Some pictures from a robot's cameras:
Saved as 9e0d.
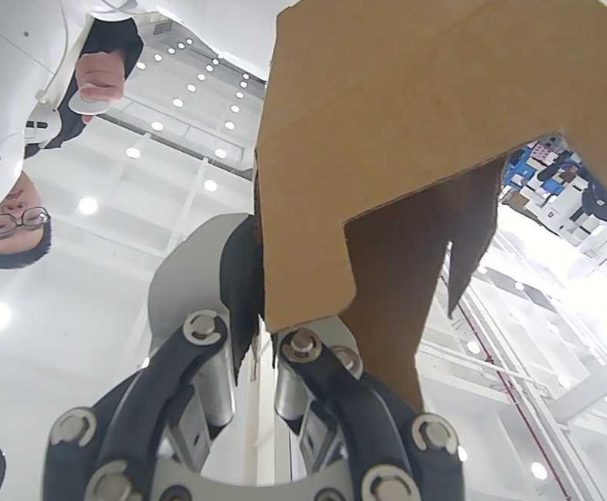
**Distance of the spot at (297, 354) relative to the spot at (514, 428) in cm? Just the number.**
811

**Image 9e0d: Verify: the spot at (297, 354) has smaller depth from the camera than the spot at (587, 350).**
yes

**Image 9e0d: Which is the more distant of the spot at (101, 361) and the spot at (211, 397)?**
spot at (101, 361)

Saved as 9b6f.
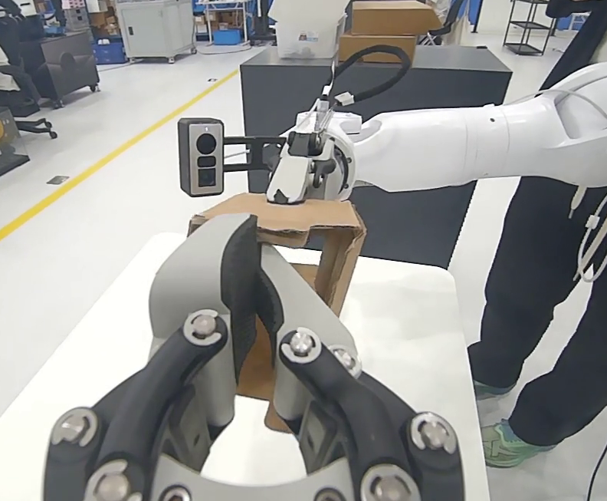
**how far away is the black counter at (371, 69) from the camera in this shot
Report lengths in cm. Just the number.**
102

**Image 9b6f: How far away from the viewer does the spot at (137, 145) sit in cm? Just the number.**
276

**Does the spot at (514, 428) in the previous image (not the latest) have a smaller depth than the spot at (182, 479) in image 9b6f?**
no

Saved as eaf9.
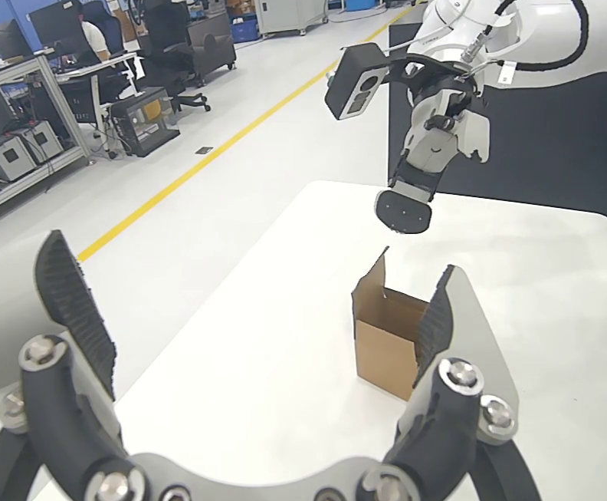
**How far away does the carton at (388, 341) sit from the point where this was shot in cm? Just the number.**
43

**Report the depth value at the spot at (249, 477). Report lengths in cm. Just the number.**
43

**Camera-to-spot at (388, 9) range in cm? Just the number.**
590

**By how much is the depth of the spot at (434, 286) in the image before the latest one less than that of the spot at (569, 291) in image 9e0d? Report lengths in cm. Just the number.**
637

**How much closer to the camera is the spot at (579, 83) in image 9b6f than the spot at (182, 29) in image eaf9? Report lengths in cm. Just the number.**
320

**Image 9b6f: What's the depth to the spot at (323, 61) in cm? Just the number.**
109

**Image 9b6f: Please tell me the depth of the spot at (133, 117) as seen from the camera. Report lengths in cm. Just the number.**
332

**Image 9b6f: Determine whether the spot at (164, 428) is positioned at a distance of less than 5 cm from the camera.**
no

